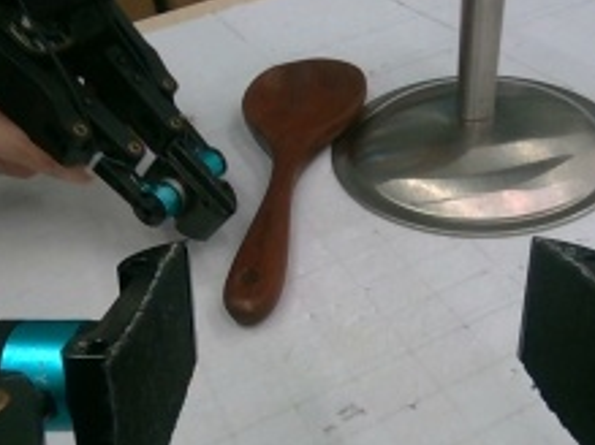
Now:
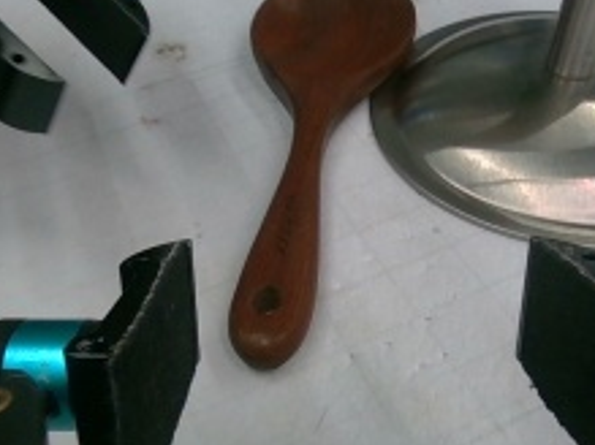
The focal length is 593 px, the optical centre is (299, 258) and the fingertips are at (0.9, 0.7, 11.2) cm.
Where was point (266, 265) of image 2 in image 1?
[249, 255]
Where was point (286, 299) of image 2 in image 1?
[263, 275]
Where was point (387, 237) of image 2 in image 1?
[339, 238]
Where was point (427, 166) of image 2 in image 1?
[373, 190]
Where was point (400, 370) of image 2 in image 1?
[345, 321]
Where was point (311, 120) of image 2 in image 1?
[284, 161]
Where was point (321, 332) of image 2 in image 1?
[290, 300]
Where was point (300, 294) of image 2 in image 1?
[273, 272]
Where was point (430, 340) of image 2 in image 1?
[367, 301]
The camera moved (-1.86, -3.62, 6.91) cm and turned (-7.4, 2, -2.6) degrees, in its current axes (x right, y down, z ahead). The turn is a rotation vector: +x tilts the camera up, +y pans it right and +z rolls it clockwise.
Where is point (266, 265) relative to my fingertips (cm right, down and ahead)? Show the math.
Match in image 1: (249, 255)
Lens distortion: small
With the camera's turn undone = (249, 255) rotated by (7.4, -2, 2.6) degrees = (229, 175)
Parallax in y = 175 - 265 = -90 px
Pixels from centre = 175 - 258 = -83 px
Depth = (focal length × move down - pixels from centre × move ahead) / parallax = (593 × (-3.62) - (-83) × 6.91) / (-90) = (-2146.66 - (-573.53)) / (-90) = -1573.13 / (-90) = 17.5 cm
Right of the camera = (x - centre x) × depth / focal length = (266 - 299) × 17.5 / 593 = -1.0 cm
Down from the camera = (y - centre y) × depth / focal length = (265 - 258) × 17.5 / 593 = 0.2 cm
Offset = (right, down, depth) - fingertips = (-1.0, 0.2, 17.5) - (0.9, 0.7, 11.2) = (-1.9, -0.5, 6.3) cm
Would closing now pinch that exact spot? no
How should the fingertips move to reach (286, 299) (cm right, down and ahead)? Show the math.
Match in image 1: (263, 275)
Lens distortion: small
With the camera's turn undone = (263, 275) rotated by (7.4, -2, 2.6) degrees = (243, 196)
Parallax in y = 196 - 299 = -103 px
Pixels from centre = 196 - 258 = -62 px
Depth = (focal length × move down - pixels from centre × move ahead) / parallax = (593 × (-3.62) - (-62) × 6.91) / (-103) = (-2146.66 - (-428.42)) / (-103) = -1718.24 / (-103) = 16.7 cm
Right of the camera = (x - centre x) × depth / focal length = (286 - 299) × 16.7 / 593 = -0.4 cm
Down from the camera = (y - centre y) × depth / focal length = (299 - 258) × 16.7 / 593 = 1.2 cm
Offset = (right, down, depth) - fingertips = (-0.4, 1.2, 16.7) - (0.9, 0.7, 11.2) = (-1.3, 0.5, 5.5) cm
Would closing now pinch that exact spot? no
